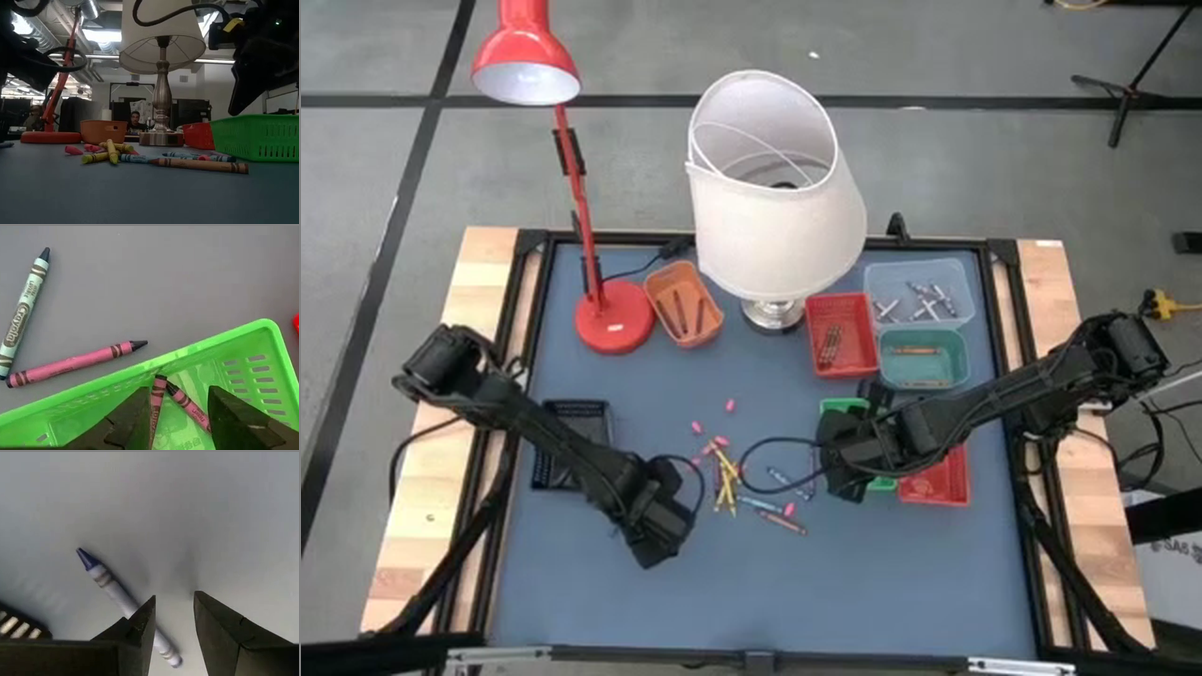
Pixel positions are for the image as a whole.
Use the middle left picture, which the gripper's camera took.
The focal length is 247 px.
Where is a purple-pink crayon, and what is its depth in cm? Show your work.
Position in the image: (74, 362)
Edge pixels: (7, 383), (147, 343)
Apparent size = sqrt((147 - 7)^2 + (383 - 343)^2) = 146 px
Real size: about 9.0 cm
Depth = focal length * real size / apparent size = 247 * 9.0 / 146 = 15.2 cm
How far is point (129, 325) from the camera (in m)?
0.172
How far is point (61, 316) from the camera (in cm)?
16.3
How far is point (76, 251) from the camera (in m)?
0.168
